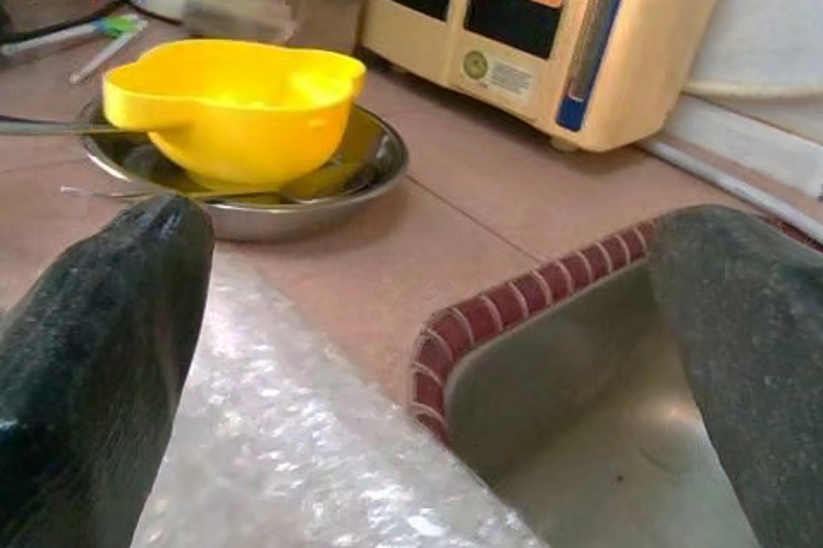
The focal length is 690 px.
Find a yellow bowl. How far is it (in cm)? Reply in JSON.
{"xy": [248, 115], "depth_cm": 30.1}
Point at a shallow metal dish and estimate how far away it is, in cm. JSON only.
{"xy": [258, 219], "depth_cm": 30.2}
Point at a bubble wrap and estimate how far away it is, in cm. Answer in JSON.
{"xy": [301, 497], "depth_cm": 16.1}
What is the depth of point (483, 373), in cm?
30.1
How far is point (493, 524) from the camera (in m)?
0.157
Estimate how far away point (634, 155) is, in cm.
49.2
